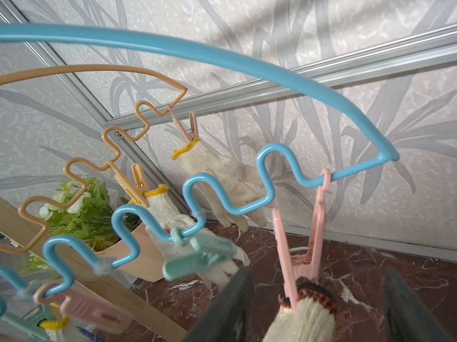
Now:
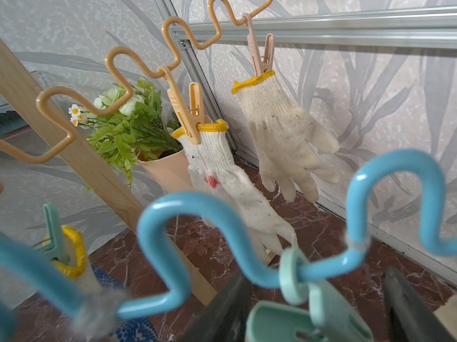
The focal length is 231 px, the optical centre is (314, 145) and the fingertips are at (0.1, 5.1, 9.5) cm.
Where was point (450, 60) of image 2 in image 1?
[308, 96]
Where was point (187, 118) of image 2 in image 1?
[134, 191]
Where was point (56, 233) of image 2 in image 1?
[44, 303]
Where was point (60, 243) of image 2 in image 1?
[47, 309]
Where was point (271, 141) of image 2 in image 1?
[212, 188]
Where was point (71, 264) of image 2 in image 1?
[58, 319]
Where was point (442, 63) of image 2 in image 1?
[305, 99]
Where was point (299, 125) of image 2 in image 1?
[229, 171]
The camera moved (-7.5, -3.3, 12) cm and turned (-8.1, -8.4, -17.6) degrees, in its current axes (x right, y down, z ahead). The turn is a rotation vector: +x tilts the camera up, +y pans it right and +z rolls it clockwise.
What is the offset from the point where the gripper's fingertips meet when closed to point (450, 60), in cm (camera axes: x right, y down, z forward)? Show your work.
Same point in image 1: (308, 96)
Lens distortion: small
With the camera's turn undone = (308, 96) rotated by (8.1, 8.4, 17.6) degrees = (363, 66)
Shift in x = 363 − 450 = -87 px
Pixels from centre = 363 − 314 = 49 px
Depth = (focal length × move right − pixels from centre × move ahead) ÷ shift = (231 × (-7.5) − 49 × 12) ÷ (-87) = (-1732.5 − 588) ÷ (-87) = -2320.5 ÷ (-87) = 26.7 cm
Right of the camera ≈ 15.8 cm
Down from the camera ≈ -9.2 cm
From the fingertips = (right, down, depth) − fingertips = (15.8, -9.2, 26.7) − (0.1, 5.1, 9.5) = (15.7, -14.3, 17.2) cm
Is that point where the fingertips would close? no
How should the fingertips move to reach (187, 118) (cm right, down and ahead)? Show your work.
Same point in image 1: (134, 191)
Lens distortion: small
With the camera's turn undone = (134, 191) rotated by (8.1, 8.4, 17.6) degrees = (183, 110)
Shift in y = 110 − 118 = -8 px, too small to triangulate
Estimated depth ≈ 23.1 cm
Right of the camera ≈ -12.7 cm
Down from the camera ≈ -2.5 cm
From the fingertips = (right, down, depth) − fingertips = (-12.7, -2.5, 23.1) − (0.1, 5.1, 9.5) = (-12.8, -7.6, 13.6) cm
Is that point where the fingertips would close? no
